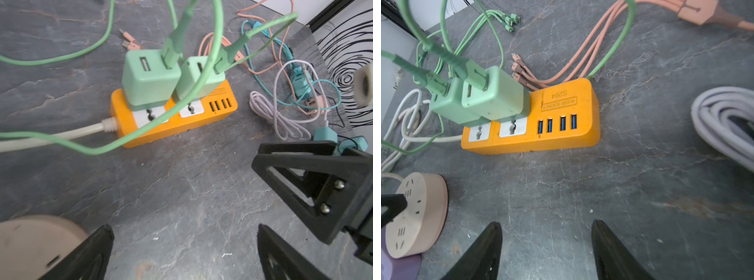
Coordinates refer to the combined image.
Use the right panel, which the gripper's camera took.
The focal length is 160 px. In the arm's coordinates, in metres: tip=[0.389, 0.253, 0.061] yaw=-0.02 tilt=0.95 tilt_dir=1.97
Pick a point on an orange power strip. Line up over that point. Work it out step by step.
Orange power strip: at (533, 131)
Going straight down, the gripper lands at: (572, 220)
Offset right in the picture ≈ -0.021 m
Offset up in the picture ≈ 0.071 m
Picture right, in the arm's axes = (cos(yaw), sin(yaw)) = (cos(-0.02), sin(-0.02)) = (1.000, -0.020)
Picture up, in the arm's axes = (-sin(yaw), cos(yaw)) = (0.020, 1.000)
Move = offset right * picture right + offset up * picture up = -0.021 * (1.000, -0.020) + 0.071 * (0.020, 1.000) = (-0.020, 0.071) m
New position = tip + move = (0.389, 0.253) + (-0.020, 0.071) = (0.369, 0.324) m
Length of the move = sqrt((-0.020)^2 + 0.071^2) = 0.074 m
Already lined up (within 0.02 m)? 0.074 >= 0.02, so no
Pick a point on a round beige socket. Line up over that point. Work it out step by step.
Round beige socket: at (419, 213)
Going straight down, the gripper lands at: (572, 220)
Offset right in the picture ≈ -0.191 m
Offset up in the picture ≈ 0.003 m
Picture right, in the arm's axes = (cos(yaw), sin(yaw)) = (cos(-0.02), sin(-0.02)) = (1.000, -0.020)
Picture up, in the arm's axes = (-sin(yaw), cos(yaw)) = (0.020, 1.000)
Move = offset right * picture right + offset up * picture up = -0.191 * (1.000, -0.020) + 0.003 * (0.020, 1.000) = (-0.191, 0.007) m
New position = tip + move = (0.389, 0.253) + (-0.191, 0.007) = (0.198, 0.260) m
Length of the move = sqrt((-0.191)^2 + 0.007^2) = 0.191 m
Already lined up (within 0.02 m)? 0.191 >= 0.02, so no
